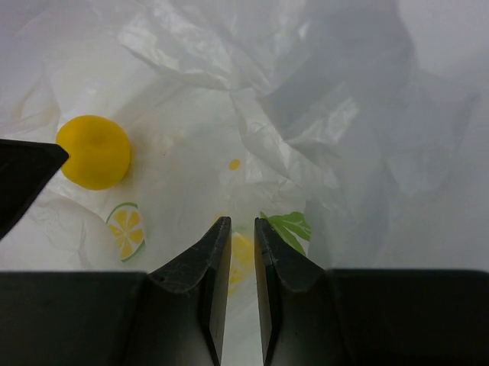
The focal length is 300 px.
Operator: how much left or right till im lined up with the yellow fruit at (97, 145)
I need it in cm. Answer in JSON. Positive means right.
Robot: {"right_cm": -13.8}
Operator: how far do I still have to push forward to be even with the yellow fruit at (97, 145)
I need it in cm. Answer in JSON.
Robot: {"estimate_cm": 12.9}
